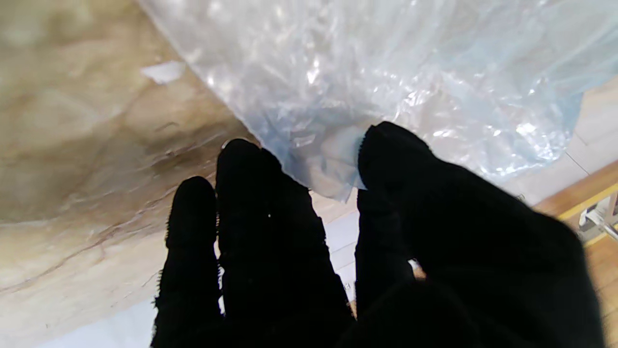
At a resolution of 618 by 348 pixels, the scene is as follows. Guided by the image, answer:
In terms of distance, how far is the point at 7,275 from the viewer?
0.13 meters

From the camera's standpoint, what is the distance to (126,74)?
0.06 metres

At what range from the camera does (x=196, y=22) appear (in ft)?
0.18

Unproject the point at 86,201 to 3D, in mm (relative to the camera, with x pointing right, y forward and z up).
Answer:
(-85, 100, -11)

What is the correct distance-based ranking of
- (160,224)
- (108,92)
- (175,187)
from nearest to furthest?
(108,92), (175,187), (160,224)

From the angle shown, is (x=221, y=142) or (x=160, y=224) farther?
(x=160, y=224)

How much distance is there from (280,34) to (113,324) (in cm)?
46.7

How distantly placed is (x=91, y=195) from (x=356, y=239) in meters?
0.38

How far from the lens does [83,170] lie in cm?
8.4

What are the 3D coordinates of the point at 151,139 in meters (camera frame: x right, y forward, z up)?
(-0.050, 0.084, 0.011)

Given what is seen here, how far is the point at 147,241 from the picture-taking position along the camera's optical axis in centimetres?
16.4

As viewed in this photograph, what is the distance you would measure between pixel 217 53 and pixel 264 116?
26mm

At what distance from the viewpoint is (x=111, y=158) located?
84 mm

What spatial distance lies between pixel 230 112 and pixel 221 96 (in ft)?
0.04

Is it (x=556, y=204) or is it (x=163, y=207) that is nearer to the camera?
(x=163, y=207)

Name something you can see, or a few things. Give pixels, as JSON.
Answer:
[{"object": "film", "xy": [386, 68]}]

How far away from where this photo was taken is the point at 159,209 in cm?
13.1

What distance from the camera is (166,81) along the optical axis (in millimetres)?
67
